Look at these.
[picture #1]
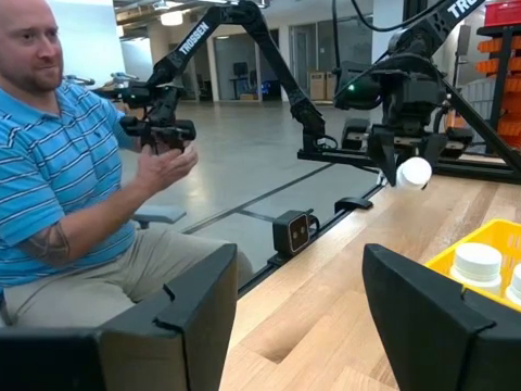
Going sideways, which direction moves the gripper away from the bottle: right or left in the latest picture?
Left.
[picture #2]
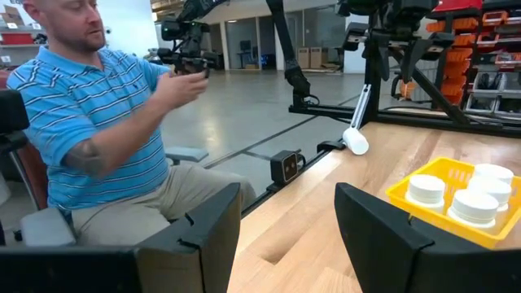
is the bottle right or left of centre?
Right.
